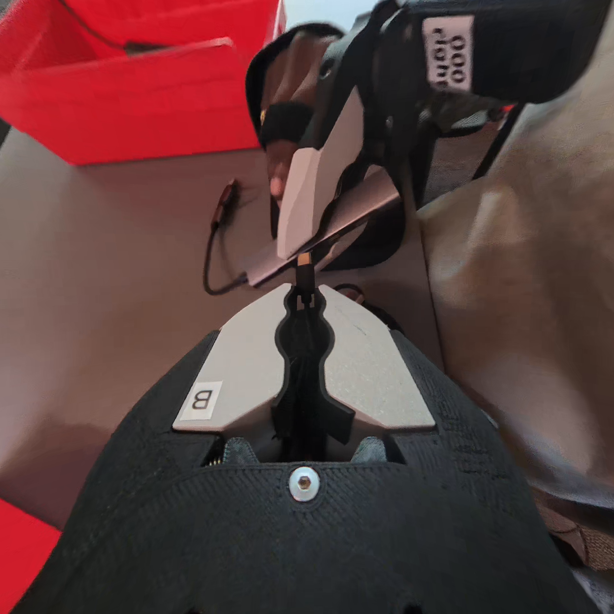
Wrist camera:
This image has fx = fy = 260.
**Find the depth of the grey table at 99,265.**
About 27.9 cm

**What is the range offset of the red box at 133,99 behind the grey hub at 372,196?**
About 11.5 cm

**Kindly provide the distance between point 143,123 and point 116,167.**
About 9.2 cm

**what depth is point 424,322 at**
About 21.1 cm

